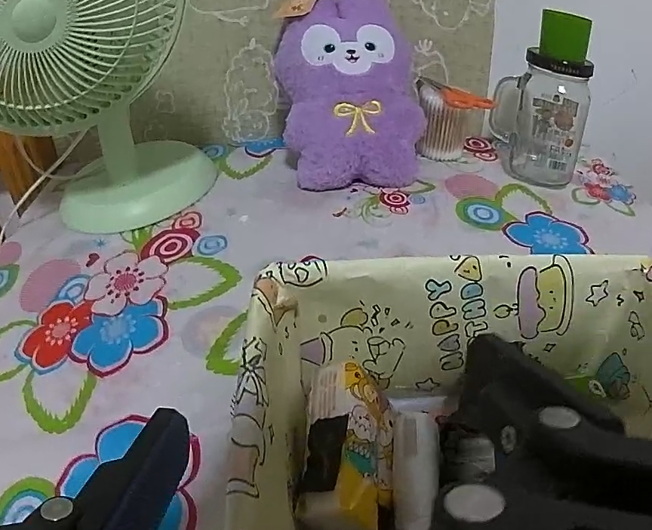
How far are the white roll at (414, 489) and the green desk fan at (63, 44) from each other (cm)? Round it. Don't use digits.

thirty-four centimetres

How far are the green lid at (566, 35) and the yellow cartoon-print box at (493, 285) from each other (cm)? Round it. Don't use digits.

thirty-two centimetres

How far are the yellow snack packet at (354, 466) and the purple plush toy at (350, 97) from each other (cm)? Round it. Don't use digits.

thirty-three centimetres

How far are the surface at (155, 342) and the surface at (109, 154) from each other (cm)? Round it. Don't use digits.

twenty-two centimetres

How far are the surface at (330, 293) and the surface at (388, 382) from each other (cm)? Round it. Don't use digits.

six centimetres

